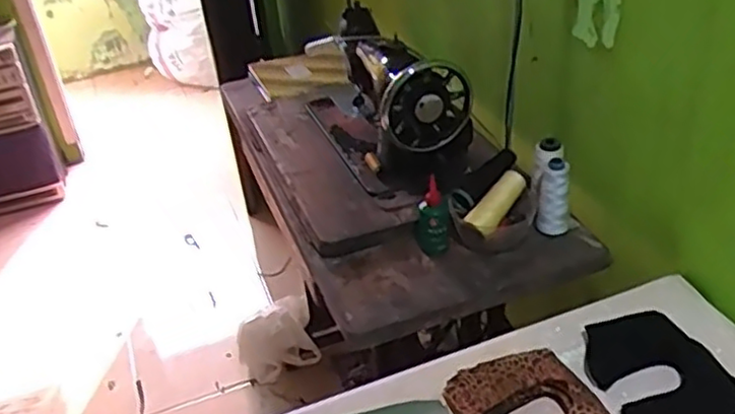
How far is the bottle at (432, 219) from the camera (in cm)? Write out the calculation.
Edges: (433, 175), (431, 256)
Actual size ~ 11.3 cm
Size in the image = sqrt((433 - 431)**2 + (256 - 175)**2) = 81 px
Focal length ~ 720 px
Depth = focal length * actual size / size in the image = 720 * 11.3 / 81 = 100.4 cm
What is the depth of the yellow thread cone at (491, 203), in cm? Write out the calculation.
Edges: (519, 172), (476, 229)
Actual size ~ 10.0 cm
Size in the image = sqrt((519 - 476)**2 + (229 - 172)**2) = 71 px
Depth = focal length * actual size / size in the image = 720 * 10.0 / 71 = 101.4 cm
